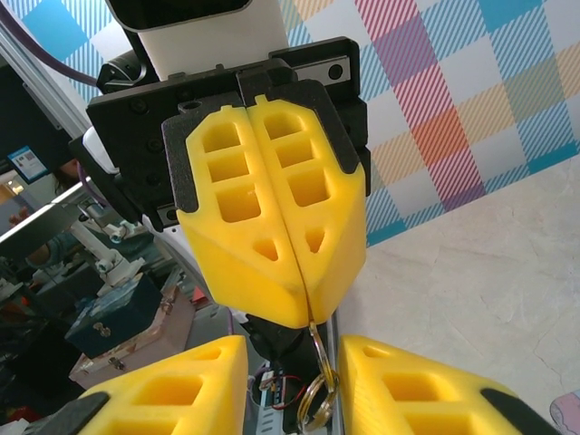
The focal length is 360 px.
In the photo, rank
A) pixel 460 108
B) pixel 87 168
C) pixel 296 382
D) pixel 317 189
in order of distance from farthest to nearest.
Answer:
pixel 460 108
pixel 296 382
pixel 87 168
pixel 317 189

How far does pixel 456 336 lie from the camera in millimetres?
457

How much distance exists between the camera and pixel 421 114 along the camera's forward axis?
0.67m

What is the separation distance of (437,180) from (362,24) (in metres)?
0.33

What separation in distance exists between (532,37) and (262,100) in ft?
2.31

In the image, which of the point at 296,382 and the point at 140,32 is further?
the point at 296,382

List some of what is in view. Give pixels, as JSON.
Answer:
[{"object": "silver key ring", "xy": [315, 391]}]

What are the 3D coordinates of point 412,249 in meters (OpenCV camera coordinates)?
(0.231, 0.056, 0.645)

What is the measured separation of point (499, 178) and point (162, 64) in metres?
0.76

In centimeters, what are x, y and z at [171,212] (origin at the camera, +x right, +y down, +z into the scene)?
(-5.1, -0.3, 16.0)

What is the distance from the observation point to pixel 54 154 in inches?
31.92

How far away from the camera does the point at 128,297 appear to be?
74.4 cm

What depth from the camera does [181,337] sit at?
770 millimetres

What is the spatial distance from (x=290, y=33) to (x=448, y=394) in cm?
65.7

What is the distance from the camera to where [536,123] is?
26.12 inches

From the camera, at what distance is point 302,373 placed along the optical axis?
509mm

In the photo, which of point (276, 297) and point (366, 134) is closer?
point (276, 297)

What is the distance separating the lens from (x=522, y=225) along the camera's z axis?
55.1 cm
